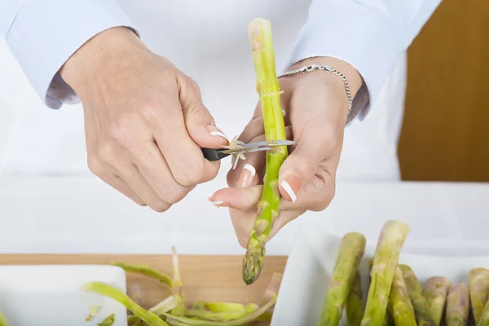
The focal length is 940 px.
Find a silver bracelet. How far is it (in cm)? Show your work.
Pixel: (327, 70)
Opposite edges: (285, 72), (349, 89)
Size in pixels = √((349 - 285)² + (89 - 72)²) = 66 px
True size ≈ 5.7 cm
Depth = focal length · true size / size in pixels = 940 · 5.7 / 66 = 81.2 cm
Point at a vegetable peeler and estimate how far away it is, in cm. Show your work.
Pixel: (243, 148)
Opposite edges: (204, 154), (296, 142)
Size in pixels = √((296 - 204)² + (154 - 142)²) = 93 px
True size ≈ 6.8 cm
Depth = focal length · true size / size in pixels = 940 · 6.8 / 93 = 68.7 cm
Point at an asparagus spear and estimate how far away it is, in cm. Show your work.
Pixel: (270, 134)
Opposite edges: (250, 283), (267, 21)
Size in pixels = √((267 - 250)² + (283 - 21)²) = 263 px
True size ≈ 19.7 cm
Depth = focal length · true size / size in pixels = 940 · 19.7 / 263 = 70.4 cm
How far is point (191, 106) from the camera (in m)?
0.706
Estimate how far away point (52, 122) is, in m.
1.051
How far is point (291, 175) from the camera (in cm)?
67.3
